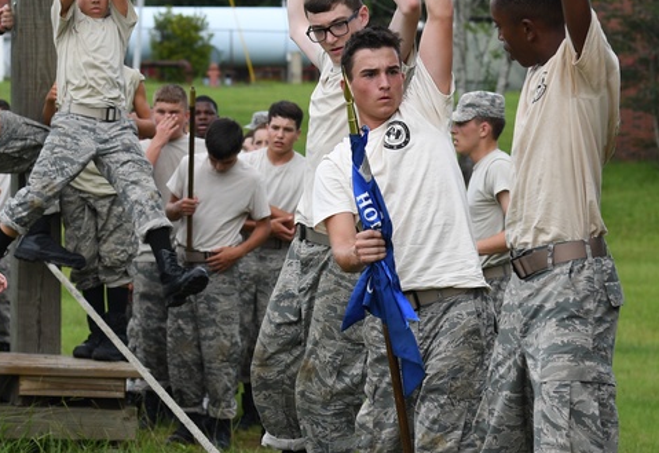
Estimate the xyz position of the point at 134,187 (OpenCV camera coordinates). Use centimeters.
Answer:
(-106, -21, 877)

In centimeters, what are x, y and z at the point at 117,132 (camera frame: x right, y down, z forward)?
(-117, -52, 889)

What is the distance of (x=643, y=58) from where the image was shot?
90.6 ft

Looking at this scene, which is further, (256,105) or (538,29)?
(256,105)

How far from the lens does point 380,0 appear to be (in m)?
28.6

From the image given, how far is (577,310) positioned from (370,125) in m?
1.28

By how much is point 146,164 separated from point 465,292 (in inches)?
149

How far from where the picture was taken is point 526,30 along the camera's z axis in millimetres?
5082

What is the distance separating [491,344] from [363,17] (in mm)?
1670

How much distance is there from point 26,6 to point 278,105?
171 cm

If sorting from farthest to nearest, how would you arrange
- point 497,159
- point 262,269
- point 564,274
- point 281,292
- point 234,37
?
point 234,37 > point 262,269 > point 497,159 > point 281,292 > point 564,274

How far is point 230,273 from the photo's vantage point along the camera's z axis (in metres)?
9.98

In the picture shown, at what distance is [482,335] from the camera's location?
543cm

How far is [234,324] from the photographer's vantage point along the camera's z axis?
32.4 ft

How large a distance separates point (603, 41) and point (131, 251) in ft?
15.9

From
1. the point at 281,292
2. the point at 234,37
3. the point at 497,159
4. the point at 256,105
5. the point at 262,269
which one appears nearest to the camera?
the point at 281,292

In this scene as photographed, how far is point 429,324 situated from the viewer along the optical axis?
544 centimetres

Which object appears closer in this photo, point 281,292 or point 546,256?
point 546,256

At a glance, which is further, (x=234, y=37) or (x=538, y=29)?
(x=234, y=37)

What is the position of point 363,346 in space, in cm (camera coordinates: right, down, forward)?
(14, 48, 635)

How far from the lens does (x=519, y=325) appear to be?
16.2ft

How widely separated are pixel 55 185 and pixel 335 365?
9.55ft

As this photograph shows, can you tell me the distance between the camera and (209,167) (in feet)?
33.1
